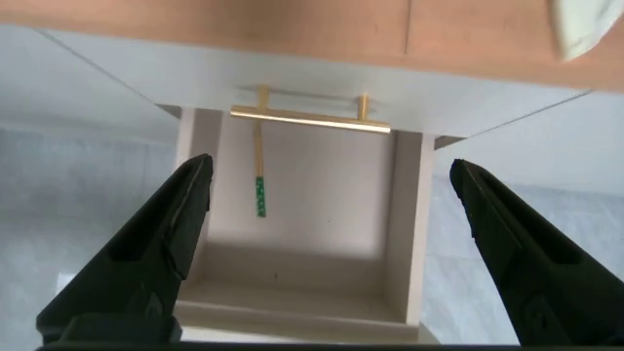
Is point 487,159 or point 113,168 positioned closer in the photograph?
point 487,159

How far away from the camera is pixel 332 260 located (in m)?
0.570

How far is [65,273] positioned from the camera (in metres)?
0.992

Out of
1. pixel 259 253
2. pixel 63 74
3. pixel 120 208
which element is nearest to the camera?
pixel 63 74

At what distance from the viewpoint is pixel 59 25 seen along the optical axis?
188mm

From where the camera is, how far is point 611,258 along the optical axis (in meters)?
1.011

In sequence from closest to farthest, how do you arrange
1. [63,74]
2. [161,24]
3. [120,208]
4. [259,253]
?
[161,24] → [63,74] → [259,253] → [120,208]

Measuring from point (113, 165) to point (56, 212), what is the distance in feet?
0.757

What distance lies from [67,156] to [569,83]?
1221 millimetres

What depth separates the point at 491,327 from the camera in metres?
0.999

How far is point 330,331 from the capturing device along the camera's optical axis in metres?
0.424

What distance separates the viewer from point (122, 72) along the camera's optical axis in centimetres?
30.7

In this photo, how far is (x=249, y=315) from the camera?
0.436 m

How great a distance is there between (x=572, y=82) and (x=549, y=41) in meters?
0.036

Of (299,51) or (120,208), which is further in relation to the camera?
(120,208)

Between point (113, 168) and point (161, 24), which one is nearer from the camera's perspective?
point (161, 24)

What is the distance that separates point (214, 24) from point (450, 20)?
0.143 metres

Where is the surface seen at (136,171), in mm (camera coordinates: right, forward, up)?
(-546, 996, 8)

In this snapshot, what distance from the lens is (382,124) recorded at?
323 mm

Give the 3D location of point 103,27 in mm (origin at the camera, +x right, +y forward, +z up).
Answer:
(-123, 189, 87)

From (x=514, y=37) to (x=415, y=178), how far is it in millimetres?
277

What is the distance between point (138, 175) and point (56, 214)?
0.937 feet

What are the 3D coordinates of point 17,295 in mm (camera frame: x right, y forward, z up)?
(-921, 997, -385)
